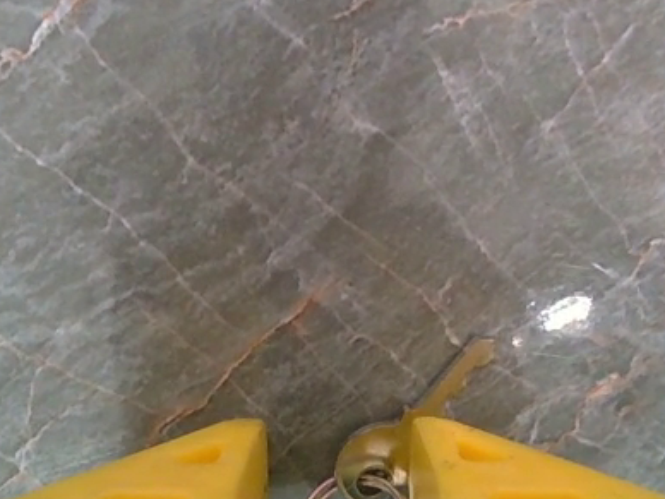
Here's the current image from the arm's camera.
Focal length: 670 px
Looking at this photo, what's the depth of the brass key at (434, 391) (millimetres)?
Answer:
96 mm.
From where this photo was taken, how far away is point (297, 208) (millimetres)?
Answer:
Approximately 88 mm.
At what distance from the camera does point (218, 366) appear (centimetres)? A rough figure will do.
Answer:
Roughly 9 cm from the viewpoint.
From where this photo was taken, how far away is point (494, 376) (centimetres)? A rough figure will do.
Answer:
The camera is 10 cm from point (494, 376).
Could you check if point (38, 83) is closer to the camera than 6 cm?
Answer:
No
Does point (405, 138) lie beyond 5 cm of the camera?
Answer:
Yes
